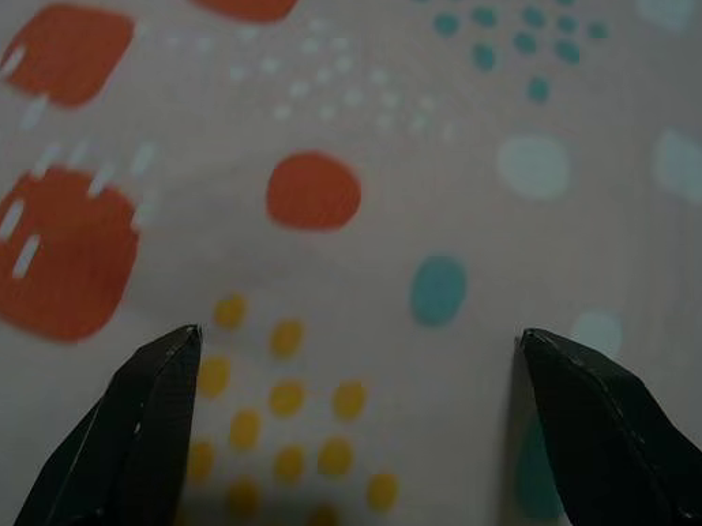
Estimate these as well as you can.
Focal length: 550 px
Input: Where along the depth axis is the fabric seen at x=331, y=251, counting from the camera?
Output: Its depth is about 11.8 cm.
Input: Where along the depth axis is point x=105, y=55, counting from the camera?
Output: Its depth is about 12.7 cm.
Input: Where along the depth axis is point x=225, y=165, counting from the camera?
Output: Its depth is about 12.0 cm.
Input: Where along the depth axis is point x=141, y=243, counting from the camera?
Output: Its depth is about 11.3 cm.
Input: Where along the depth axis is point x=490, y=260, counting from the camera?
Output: Its depth is about 12.6 cm.
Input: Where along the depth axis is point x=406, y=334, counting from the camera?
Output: Its depth is about 11.8 cm.
